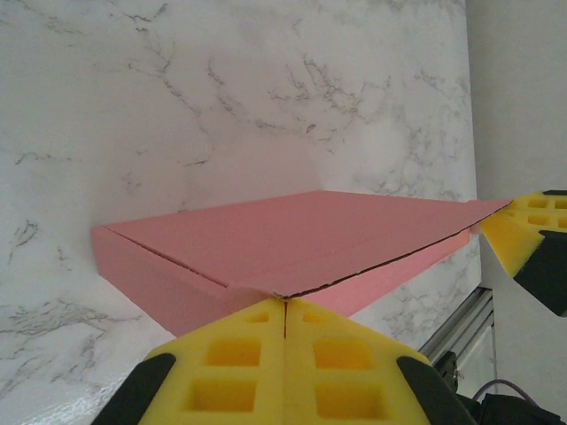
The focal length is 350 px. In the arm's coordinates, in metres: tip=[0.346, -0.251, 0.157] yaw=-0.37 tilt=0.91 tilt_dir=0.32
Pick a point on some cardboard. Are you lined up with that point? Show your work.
Cardboard: at (333, 248)
Going straight down, the gripper lands at: (109, 261)
Error right in the picture ≈ 0.045 m
Error up in the picture ≈ 0.015 m
Picture right, in the arm's axes = (cos(yaw), sin(yaw)) = (cos(-0.37), sin(-0.37)) = (0.932, -0.362)
Picture up, in the arm's axes = (-sin(yaw), cos(yaw)) = (0.362, 0.932)
Move = error right · picture right + error up · picture up = 0.045 · (0.932, -0.362) + 0.015 · (0.362, 0.932) = (0.047, -0.002) m
Target = tip + move = (0.346, -0.251) + (0.047, -0.002) = (0.393, -0.253) m
Distance to move = √(0.047² + (-0.002)²) = 0.047 m
Lined up (within 0.02 m)? 0.047 ≥ 0.02, so no
